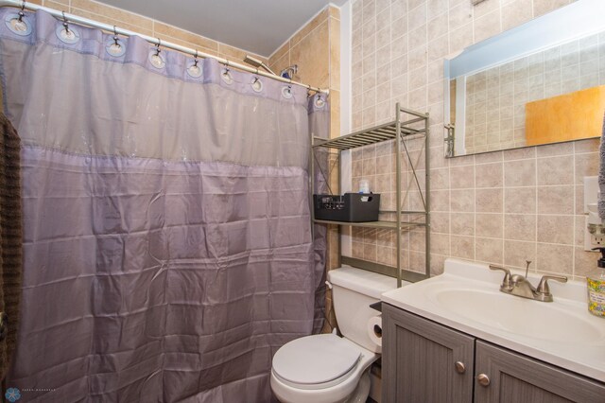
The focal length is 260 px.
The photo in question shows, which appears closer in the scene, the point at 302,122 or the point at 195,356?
the point at 195,356

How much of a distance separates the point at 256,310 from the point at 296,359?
34 cm

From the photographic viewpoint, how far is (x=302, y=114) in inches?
61.0

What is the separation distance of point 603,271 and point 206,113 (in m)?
1.63

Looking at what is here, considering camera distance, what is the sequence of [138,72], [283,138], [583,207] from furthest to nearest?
[283,138] → [138,72] → [583,207]

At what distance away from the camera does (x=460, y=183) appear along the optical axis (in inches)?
44.1

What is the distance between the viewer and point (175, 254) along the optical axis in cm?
121

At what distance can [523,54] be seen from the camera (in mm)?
960

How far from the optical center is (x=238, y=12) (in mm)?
1687

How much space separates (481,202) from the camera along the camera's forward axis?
1.06 meters

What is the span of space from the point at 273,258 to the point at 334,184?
63cm

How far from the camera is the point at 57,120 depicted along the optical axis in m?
0.98

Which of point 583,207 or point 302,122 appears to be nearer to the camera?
point 583,207

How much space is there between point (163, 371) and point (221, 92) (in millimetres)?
1371

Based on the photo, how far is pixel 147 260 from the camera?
1.14 metres

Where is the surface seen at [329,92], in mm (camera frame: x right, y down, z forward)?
(171, -692, 1627)

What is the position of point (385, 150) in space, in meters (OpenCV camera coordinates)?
(0.47, -0.28, 1.44)

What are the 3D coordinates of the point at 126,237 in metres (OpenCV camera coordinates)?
(-0.75, 0.15, 1.09)

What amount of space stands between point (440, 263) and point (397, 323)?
1.49ft

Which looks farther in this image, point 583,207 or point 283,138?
point 283,138

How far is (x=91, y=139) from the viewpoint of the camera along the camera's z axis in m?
1.05

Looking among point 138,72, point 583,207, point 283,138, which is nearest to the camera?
point 583,207

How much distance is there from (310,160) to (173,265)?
0.95 metres
